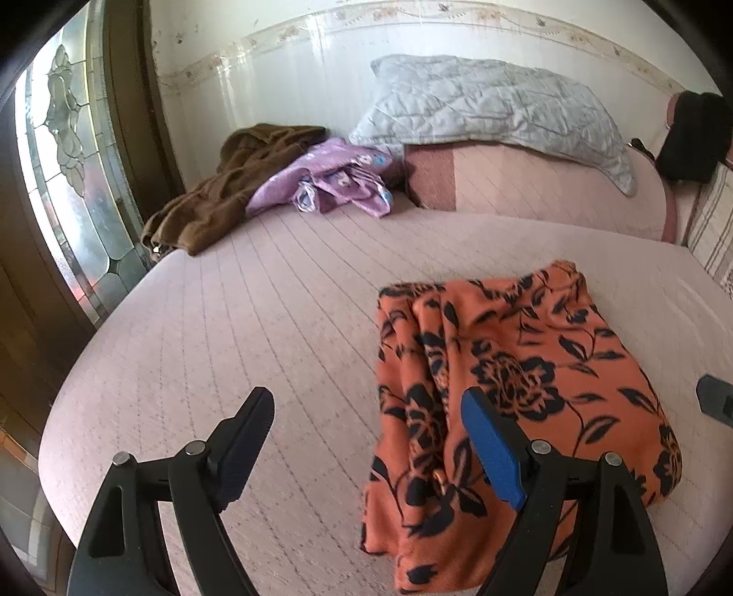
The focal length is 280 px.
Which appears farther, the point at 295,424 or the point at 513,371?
the point at 295,424

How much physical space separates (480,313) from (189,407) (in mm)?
290

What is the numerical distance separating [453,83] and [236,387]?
2.058ft

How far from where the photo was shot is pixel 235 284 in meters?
0.39

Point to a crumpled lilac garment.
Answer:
[330,181]

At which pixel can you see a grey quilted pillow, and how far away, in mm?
(495, 110), 367 mm

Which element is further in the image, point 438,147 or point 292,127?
point 292,127

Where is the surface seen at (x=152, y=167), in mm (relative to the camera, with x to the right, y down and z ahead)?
(-772, -539, 692)

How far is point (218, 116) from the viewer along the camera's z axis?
72.8 cm

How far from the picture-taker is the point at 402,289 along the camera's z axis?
0.881 feet

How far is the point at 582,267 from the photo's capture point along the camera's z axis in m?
0.34

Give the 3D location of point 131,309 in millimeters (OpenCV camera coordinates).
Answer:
(-438, -12, 393)

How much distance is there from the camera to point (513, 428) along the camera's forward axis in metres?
0.09

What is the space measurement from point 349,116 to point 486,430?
89.5cm

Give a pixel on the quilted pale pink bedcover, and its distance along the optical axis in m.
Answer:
(257, 312), 0.332 m

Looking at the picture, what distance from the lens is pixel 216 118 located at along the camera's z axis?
0.73 meters

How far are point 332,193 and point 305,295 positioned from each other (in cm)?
23.3

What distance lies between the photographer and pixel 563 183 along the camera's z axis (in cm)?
43.7

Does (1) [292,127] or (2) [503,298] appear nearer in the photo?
(2) [503,298]

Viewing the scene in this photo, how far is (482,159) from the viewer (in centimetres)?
46.8
